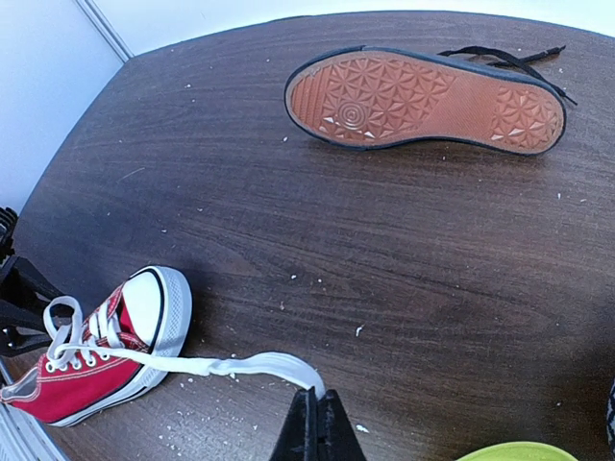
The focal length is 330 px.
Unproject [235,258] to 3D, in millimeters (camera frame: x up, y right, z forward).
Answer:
(-26, -66, 276)

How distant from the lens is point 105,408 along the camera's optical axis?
0.236 metres

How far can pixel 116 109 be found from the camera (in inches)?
20.60

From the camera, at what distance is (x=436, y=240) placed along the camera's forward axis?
232 millimetres

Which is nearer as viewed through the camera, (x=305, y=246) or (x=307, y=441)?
(x=307, y=441)

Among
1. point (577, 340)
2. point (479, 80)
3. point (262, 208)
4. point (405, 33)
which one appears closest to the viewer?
point (577, 340)

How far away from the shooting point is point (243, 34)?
1.647 ft

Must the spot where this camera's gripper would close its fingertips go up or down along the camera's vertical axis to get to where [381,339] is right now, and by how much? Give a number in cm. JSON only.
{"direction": "down", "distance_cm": 2.1}

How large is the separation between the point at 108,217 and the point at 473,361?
424 mm

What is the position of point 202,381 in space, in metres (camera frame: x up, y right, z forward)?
(-0.122, -0.088, 0.230)

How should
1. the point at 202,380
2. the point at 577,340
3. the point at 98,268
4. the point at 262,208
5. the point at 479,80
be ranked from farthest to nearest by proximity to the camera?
the point at 98,268, the point at 262,208, the point at 202,380, the point at 479,80, the point at 577,340

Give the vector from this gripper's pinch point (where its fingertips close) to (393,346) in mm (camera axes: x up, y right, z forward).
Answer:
(-25, 53, 114)

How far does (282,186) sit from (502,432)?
26.7 centimetres

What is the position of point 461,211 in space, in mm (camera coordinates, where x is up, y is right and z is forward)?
(13, 116, 237)

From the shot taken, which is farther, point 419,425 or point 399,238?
point 399,238

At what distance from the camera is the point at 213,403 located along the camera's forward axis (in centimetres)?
21.9

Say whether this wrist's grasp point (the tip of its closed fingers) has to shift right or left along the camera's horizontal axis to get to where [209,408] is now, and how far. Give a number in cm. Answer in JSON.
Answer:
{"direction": "left", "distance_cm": 8.1}

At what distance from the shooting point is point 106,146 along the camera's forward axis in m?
0.461

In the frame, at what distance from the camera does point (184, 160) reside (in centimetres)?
36.5

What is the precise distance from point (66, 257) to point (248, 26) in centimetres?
49.5

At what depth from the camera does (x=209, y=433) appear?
20.7cm

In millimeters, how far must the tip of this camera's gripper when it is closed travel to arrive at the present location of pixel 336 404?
15

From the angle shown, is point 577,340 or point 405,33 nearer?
point 577,340

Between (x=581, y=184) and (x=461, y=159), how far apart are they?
4.49 inches

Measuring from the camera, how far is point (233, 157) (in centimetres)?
34.0

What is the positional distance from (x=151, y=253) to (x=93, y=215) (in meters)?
0.157

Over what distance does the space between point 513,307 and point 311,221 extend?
0.172 m
